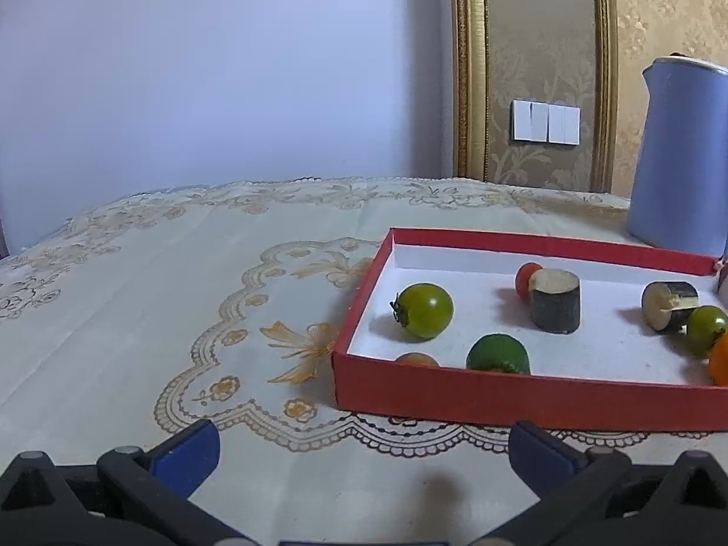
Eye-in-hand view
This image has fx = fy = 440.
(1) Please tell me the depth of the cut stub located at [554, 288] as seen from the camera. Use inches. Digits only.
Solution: 9.9
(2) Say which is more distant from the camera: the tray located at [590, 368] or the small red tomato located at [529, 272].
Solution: small red tomato
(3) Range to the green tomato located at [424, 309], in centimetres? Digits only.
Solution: 25.0
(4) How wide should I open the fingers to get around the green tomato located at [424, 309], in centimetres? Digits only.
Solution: 3.2
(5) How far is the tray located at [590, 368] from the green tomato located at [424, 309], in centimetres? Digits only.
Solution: 10.5
